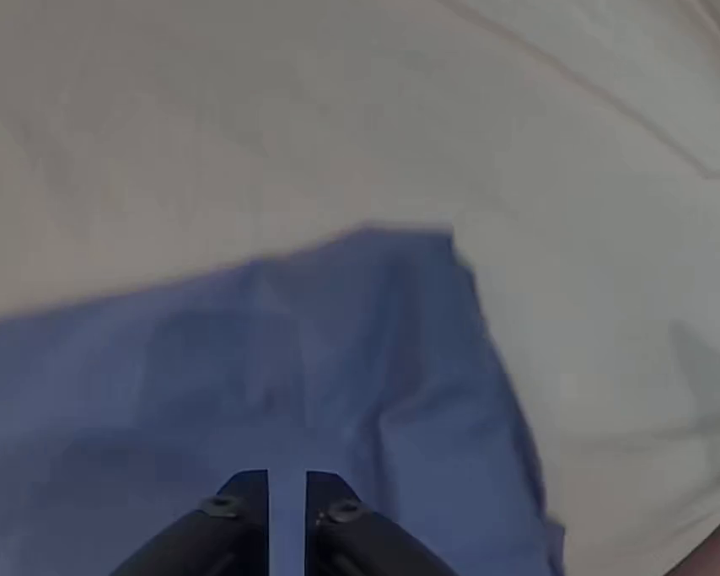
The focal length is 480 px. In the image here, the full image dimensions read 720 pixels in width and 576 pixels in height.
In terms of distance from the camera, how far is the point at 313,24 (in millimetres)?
411

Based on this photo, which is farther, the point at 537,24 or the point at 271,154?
the point at 537,24

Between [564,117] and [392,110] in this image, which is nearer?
[392,110]

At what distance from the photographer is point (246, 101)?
14.37 inches

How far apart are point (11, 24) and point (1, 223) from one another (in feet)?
0.624

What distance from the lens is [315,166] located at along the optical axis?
1.169ft

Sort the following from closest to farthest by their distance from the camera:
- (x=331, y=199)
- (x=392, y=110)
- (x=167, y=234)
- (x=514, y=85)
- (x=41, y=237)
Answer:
(x=41, y=237) < (x=167, y=234) < (x=331, y=199) < (x=392, y=110) < (x=514, y=85)

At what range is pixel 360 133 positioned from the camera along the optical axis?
0.379 meters

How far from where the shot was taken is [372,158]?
37.4cm

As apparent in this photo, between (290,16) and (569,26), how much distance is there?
0.324m

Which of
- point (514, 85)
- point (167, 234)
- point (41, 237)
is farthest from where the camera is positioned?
point (514, 85)

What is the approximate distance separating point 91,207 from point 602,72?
1.734ft

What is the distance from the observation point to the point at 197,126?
1.062 ft

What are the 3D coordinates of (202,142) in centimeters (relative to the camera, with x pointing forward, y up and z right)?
(31.9, 10.4, -11.1)

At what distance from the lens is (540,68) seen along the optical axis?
0.454 meters

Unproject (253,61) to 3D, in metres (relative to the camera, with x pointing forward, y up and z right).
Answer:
(0.382, 0.199, -0.089)

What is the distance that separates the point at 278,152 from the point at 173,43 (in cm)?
14.6

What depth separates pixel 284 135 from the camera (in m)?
0.359

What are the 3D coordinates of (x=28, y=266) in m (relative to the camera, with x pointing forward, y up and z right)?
(0.195, 0.009, -0.160)

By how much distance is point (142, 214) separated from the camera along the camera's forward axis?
0.256 m

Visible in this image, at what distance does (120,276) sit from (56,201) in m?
0.058

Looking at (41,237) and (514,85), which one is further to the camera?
(514,85)
